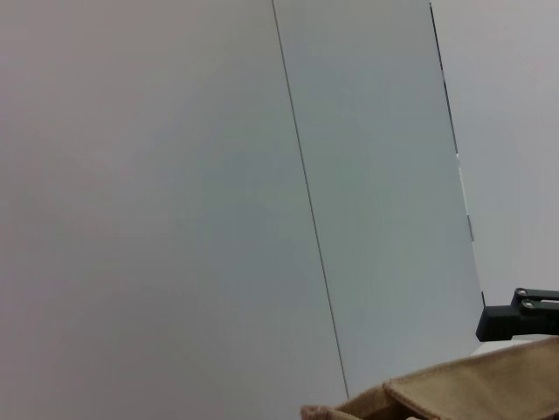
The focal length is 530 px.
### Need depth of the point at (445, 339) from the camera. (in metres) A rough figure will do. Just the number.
0.79

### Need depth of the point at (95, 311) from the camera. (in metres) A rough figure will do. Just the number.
0.41

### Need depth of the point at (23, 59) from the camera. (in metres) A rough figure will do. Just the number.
0.39

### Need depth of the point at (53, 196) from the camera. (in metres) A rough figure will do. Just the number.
0.39

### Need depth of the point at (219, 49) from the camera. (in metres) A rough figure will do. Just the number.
0.53

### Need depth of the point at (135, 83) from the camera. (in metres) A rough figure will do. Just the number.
0.45

